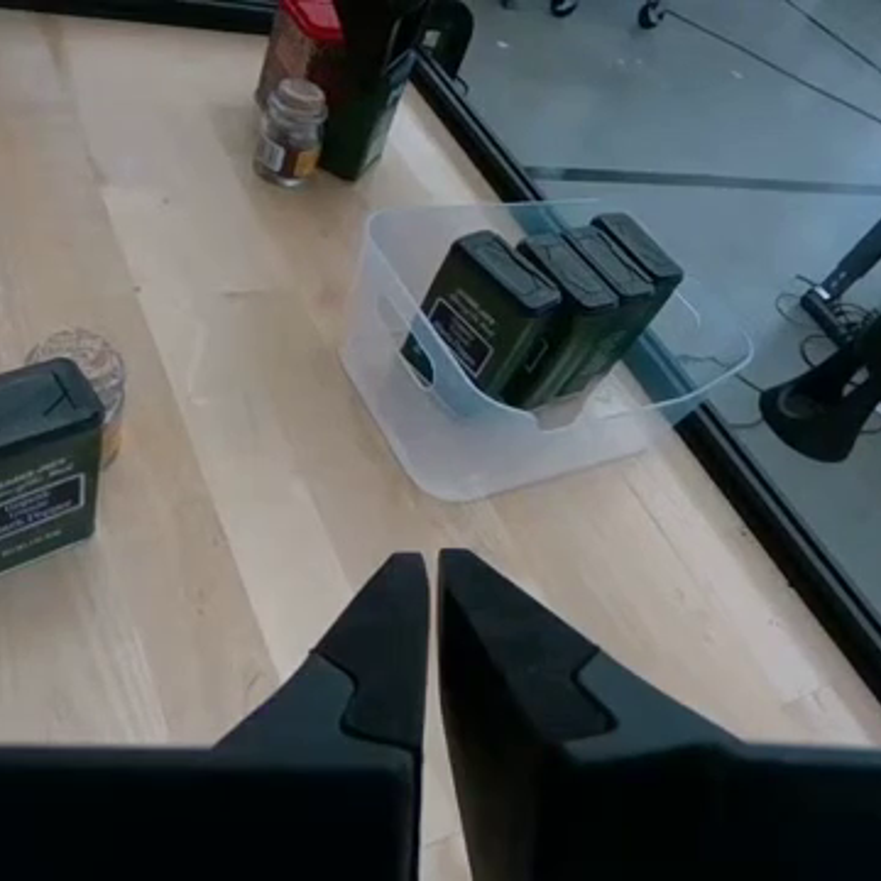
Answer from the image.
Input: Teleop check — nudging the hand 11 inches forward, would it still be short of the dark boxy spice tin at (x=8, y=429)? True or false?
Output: false
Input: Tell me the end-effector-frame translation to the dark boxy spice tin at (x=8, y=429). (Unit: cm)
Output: left: 12.4 centimeters, down: 3.1 centimeters, forward: 14.8 centimeters
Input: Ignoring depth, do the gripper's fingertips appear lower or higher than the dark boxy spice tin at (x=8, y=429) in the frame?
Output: lower
